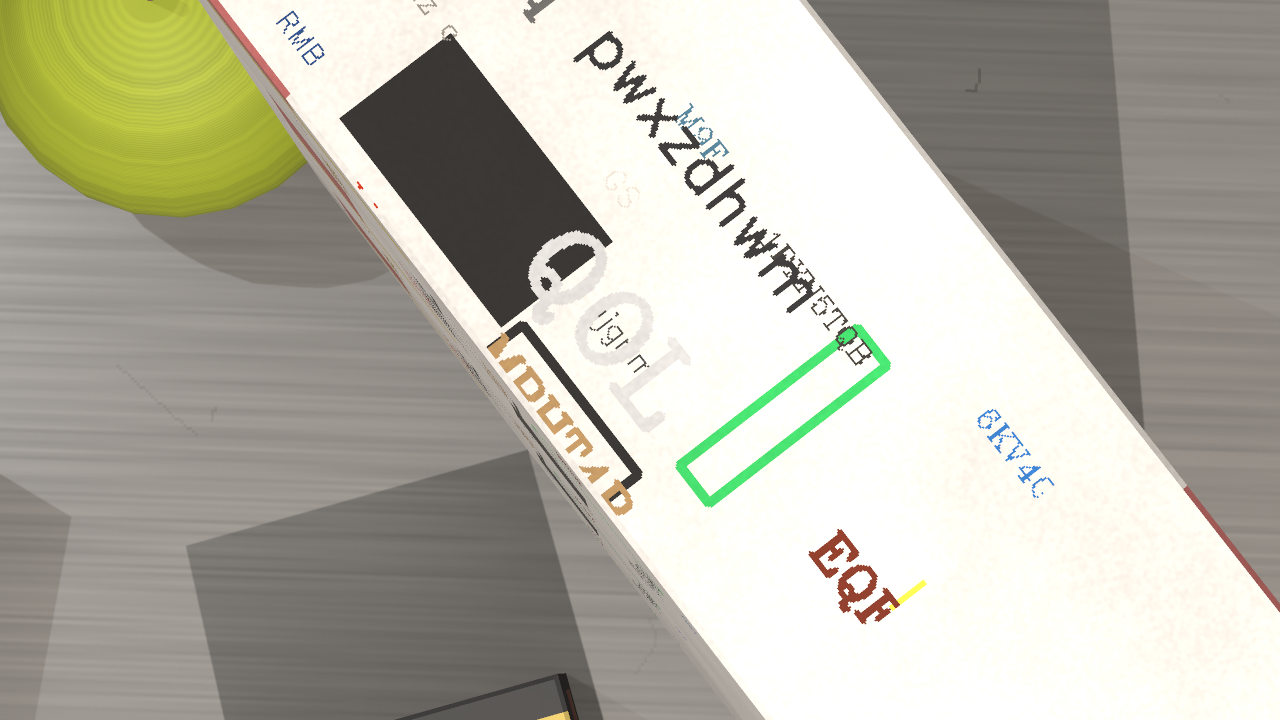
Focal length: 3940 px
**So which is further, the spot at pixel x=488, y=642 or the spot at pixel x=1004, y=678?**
As for the spot at pixel x=488, y=642 and the spot at pixel x=1004, y=678, the farther away is the spot at pixel x=488, y=642.

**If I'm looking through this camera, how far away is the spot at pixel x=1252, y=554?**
The spot at pixel x=1252, y=554 has a depth from the camera of 75.2 centimetres.

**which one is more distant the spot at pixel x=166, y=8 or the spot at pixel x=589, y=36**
From the camera's viewpoint, the farther of the spot at pixel x=166, y=8 and the spot at pixel x=589, y=36 is the spot at pixel x=166, y=8.

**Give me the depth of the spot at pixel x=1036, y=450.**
Seen from the camera, the spot at pixel x=1036, y=450 lies at a depth of 46.7 centimetres.

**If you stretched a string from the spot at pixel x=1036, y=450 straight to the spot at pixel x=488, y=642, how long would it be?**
Measured in 3D, the distance from the spot at pixel x=1036, y=450 to the spot at pixel x=488, y=642 is 29.7 centimetres.

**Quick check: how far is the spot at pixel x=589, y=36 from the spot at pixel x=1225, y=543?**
As the crow flies, the spot at pixel x=589, y=36 to the spot at pixel x=1225, y=543 is 9.7 centimetres.

